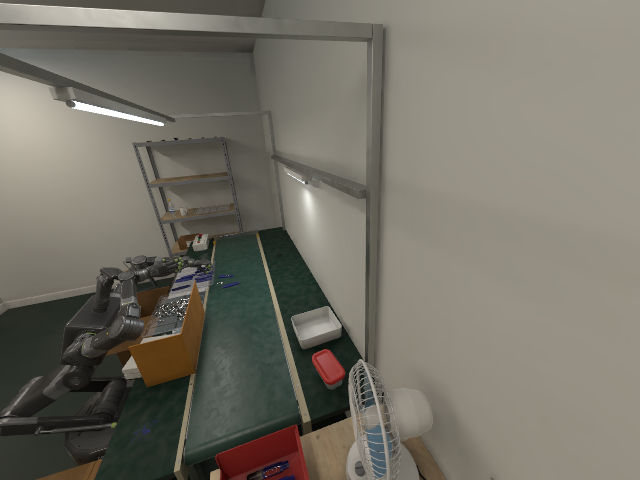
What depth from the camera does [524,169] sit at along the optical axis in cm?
38.6

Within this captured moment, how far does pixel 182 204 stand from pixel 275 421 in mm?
3115

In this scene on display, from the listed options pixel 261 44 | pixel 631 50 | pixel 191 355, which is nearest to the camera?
pixel 631 50

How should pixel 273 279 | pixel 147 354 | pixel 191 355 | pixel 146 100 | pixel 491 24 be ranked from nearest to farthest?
pixel 491 24, pixel 147 354, pixel 191 355, pixel 273 279, pixel 146 100

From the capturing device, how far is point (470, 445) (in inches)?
23.96

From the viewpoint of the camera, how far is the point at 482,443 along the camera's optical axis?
57.0cm

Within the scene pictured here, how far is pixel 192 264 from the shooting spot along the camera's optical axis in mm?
1831

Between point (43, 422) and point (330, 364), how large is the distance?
1578mm

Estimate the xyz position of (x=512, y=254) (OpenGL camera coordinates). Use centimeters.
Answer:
(32.7, -2.5, -42.7)

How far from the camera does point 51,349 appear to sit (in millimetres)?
2441

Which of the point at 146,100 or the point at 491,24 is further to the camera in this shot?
the point at 146,100

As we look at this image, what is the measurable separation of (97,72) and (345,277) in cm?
343.9

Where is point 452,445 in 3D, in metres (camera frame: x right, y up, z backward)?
(0.356, -0.552, -0.675)

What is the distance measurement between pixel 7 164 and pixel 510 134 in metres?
4.338

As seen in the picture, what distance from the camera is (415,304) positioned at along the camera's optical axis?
2.374ft

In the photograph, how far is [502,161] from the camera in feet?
1.363

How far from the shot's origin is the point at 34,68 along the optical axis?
0.657 meters

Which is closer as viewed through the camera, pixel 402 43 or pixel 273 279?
pixel 402 43

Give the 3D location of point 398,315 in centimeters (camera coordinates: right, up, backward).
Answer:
(25.8, -24.8, -82.7)

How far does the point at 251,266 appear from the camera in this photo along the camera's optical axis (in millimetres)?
2162

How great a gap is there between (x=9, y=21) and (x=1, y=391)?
3.052 metres

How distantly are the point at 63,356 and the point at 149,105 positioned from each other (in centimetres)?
281.2

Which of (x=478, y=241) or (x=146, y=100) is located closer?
(x=478, y=241)
